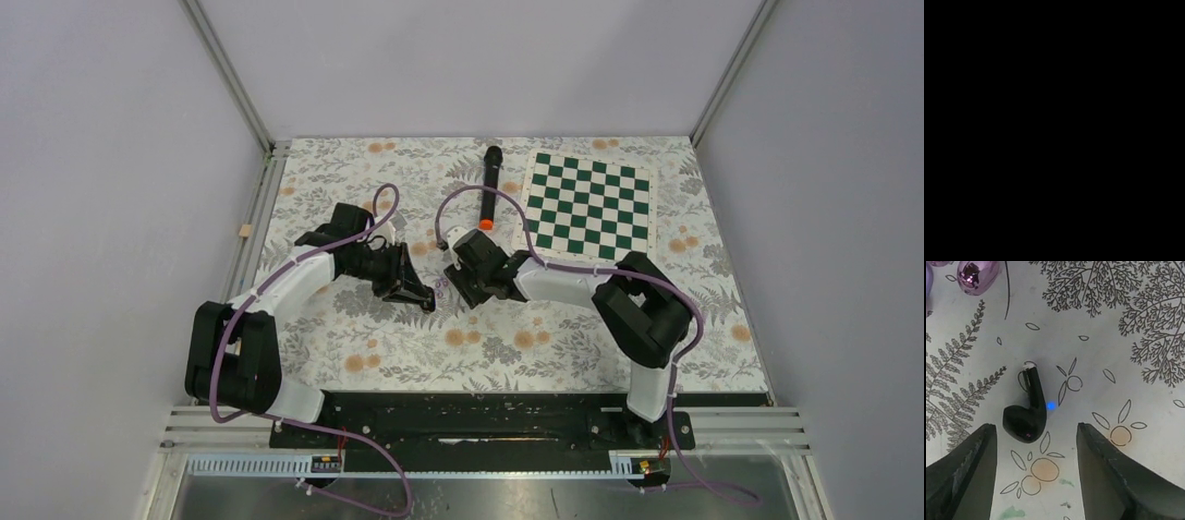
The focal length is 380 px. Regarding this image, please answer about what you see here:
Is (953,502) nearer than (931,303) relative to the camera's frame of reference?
Yes

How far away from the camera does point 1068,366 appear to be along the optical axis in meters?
0.158

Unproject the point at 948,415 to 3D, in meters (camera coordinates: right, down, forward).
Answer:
(-0.047, 0.011, 0.161)

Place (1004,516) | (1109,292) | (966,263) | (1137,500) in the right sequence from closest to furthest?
(1137,500) → (966,263) → (1109,292) → (1004,516)

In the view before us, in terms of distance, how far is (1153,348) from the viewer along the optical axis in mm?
157

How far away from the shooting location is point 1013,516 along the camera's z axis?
17.4 cm

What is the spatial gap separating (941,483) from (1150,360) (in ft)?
0.341

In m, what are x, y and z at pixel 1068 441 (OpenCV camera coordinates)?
(0.006, 0.022, 0.166)

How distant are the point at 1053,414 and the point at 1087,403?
15mm

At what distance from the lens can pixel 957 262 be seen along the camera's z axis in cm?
14.4

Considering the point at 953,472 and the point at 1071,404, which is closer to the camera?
the point at 953,472

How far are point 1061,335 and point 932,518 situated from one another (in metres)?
0.103

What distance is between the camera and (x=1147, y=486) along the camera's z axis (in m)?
0.085

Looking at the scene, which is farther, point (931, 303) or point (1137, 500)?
point (931, 303)

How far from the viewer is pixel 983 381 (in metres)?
0.157

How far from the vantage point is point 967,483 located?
0.090 meters

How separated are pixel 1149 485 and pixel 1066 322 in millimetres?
84

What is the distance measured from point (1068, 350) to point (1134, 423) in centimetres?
4.4

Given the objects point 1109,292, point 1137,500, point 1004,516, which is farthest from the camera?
point 1004,516

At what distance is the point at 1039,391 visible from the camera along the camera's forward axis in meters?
0.156

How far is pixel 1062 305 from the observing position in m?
0.151

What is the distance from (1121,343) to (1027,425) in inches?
2.02

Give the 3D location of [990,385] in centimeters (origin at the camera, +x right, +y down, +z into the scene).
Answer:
(-2.8, -0.2, 15.8)
